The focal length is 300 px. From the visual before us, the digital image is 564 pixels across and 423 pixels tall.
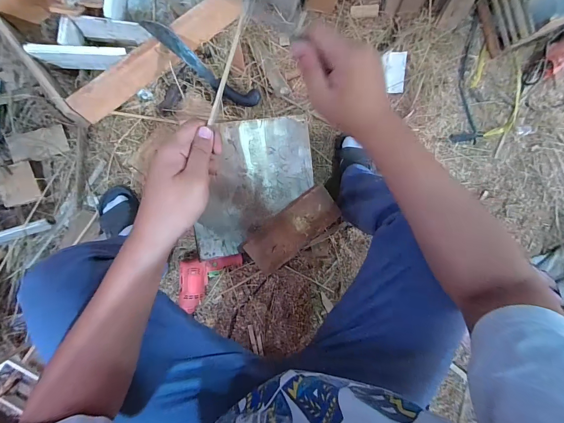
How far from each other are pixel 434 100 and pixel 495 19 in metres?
0.287

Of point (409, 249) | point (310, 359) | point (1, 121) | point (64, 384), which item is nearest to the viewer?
point (64, 384)

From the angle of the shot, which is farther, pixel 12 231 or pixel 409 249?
pixel 12 231

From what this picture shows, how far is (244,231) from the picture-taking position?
73.4cm

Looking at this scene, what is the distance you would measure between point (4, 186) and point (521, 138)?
5.158 ft

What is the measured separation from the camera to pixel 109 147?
911mm

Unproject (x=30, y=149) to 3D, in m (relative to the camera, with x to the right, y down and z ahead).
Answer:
(-0.741, -0.184, 0.885)

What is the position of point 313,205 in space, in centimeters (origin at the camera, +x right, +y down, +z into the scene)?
(7.7, -1.5, 74.1)

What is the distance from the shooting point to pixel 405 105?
0.946 meters

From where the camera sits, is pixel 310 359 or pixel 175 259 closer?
pixel 310 359

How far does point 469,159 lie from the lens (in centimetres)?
95.8

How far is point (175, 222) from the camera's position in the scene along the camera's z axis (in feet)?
0.964

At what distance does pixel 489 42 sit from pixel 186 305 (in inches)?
48.18

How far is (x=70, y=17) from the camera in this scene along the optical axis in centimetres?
82.0

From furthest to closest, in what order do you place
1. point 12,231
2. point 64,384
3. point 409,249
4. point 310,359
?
point 12,231 > point 310,359 > point 409,249 > point 64,384

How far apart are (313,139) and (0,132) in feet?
3.050

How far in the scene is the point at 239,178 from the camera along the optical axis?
71.5 cm

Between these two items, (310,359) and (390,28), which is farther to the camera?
(390,28)

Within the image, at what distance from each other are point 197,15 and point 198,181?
797 mm

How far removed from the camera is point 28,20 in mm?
868

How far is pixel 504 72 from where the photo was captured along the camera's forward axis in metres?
0.978

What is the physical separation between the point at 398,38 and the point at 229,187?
28.57 inches

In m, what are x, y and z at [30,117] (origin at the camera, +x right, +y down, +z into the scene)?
(-0.771, -0.287, 0.923)
